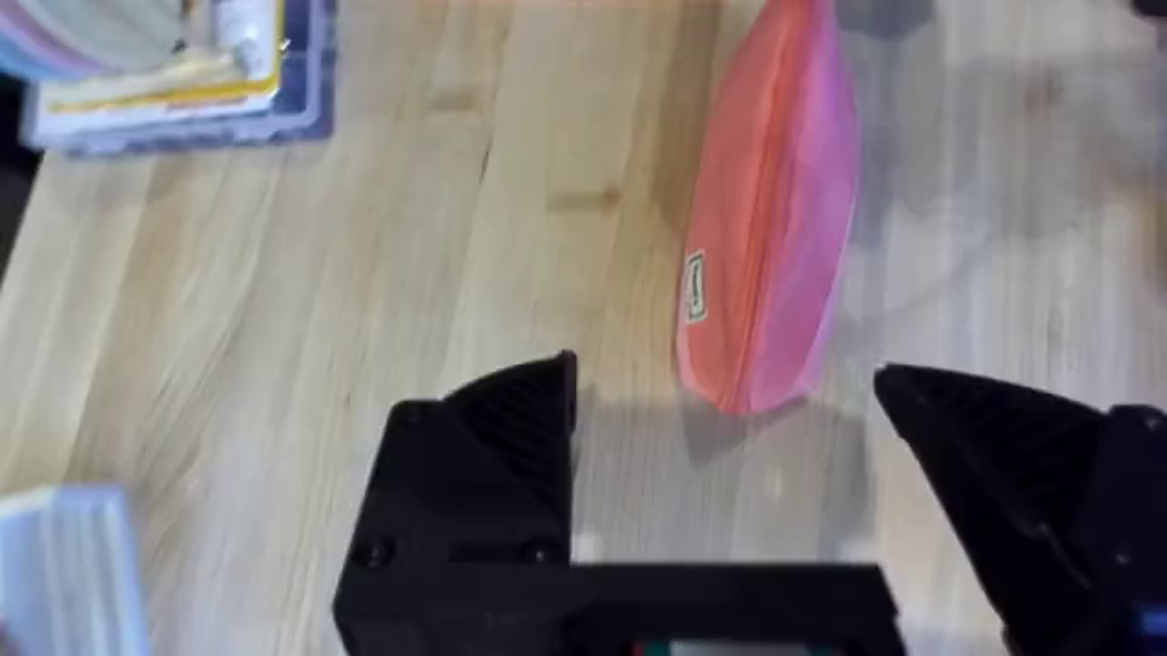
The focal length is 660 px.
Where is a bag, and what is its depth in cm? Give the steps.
Location: (779, 155)
Opposite edges: (695, 189), (849, 220)
Size in pixels = √((849 − 695)² + (220 − 189)²) = 157 px
Actual size ≈ 7.9 cm
Depth = focal length × actual size / size in pixels = 660 × 7.9 / 157 = 33.2 cm
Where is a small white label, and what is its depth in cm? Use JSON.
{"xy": [695, 263], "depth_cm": 34.6}
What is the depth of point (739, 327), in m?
0.315
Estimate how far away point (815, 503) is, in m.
0.367
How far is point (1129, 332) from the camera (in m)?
0.367
